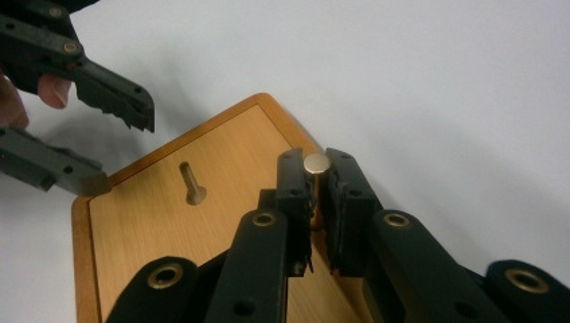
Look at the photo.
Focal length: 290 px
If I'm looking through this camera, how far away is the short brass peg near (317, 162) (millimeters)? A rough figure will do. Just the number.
88
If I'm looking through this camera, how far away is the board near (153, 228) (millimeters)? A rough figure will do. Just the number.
133
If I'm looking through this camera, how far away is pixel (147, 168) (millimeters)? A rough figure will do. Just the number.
155
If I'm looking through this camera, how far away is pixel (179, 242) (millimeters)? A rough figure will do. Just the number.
125
